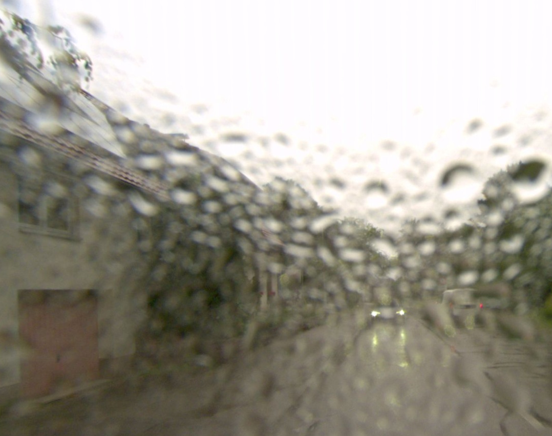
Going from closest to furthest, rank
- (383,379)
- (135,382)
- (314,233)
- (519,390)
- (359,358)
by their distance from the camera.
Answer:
1. (519,390)
2. (383,379)
3. (135,382)
4. (359,358)
5. (314,233)

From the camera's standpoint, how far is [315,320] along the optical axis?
22.0 m

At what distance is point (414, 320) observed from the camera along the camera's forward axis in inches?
1025

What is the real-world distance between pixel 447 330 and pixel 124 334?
13000mm

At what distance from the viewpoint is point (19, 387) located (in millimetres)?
8630

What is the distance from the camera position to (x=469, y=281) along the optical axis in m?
33.8

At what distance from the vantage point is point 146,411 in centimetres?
736

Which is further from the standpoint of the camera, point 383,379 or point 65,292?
point 65,292

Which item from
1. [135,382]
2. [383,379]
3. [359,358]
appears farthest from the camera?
[359,358]

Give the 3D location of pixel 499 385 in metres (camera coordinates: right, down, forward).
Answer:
(3.91, 2.88, 7.24)

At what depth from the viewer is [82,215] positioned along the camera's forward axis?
405 inches

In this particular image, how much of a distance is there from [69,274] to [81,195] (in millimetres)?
1542

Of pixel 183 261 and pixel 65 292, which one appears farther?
pixel 183 261

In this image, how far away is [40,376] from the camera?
9.18m

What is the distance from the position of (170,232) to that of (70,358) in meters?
3.17

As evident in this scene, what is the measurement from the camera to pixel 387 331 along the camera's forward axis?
19691mm

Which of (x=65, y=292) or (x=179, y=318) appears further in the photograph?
(x=179, y=318)

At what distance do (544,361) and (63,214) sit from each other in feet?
34.0

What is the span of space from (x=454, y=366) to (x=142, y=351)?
7.17m

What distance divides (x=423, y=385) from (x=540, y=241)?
14823mm

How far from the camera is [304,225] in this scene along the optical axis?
2060 inches

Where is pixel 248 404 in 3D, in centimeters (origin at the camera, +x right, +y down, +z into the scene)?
(-41, 296, 740)

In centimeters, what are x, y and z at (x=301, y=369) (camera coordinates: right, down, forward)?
(62, 348, 1060)
